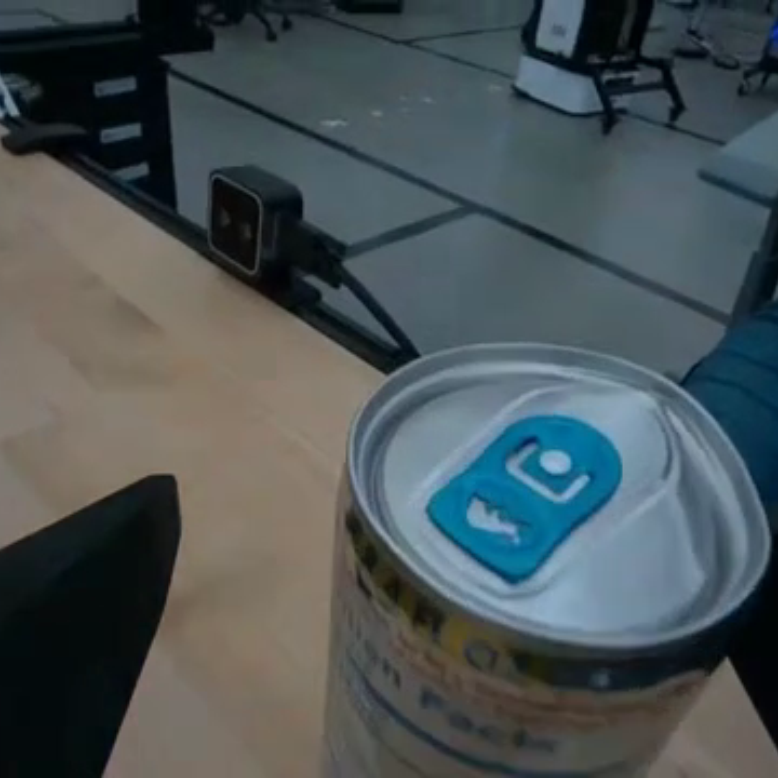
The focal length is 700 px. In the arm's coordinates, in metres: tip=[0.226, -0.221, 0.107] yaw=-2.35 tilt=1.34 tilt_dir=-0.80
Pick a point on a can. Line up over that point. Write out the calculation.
Can: pixel (550, 562)
Going straight down, the gripper lands at: (449, 517)
Gap right in the picture ≈ 0.008 m
Gap up in the picture ≈ -0.026 m
Picture right, in the arm's axes = (cos(yaw), sin(yaw)) = (cos(-2.35), sin(-2.35)) = (-0.703, -0.711)
Picture up, in the arm's axes = (-sin(yaw), cos(yaw)) = (0.711, -0.703)
Move = gap right × picture right + gap up × picture up = 0.008 × (-0.703, -0.711) + (-0.026) × (0.711, -0.703) = (-0.024, 0.013) m
New position = tip + move = (0.226, -0.221) + (-0.024, 0.013) = (0.202, -0.208) m
Distance to move = √((-0.024)² + 0.013²) = 0.027 m
Lined up before moving (within 0.02 m)? 0.027 ≥ 0.02, so no
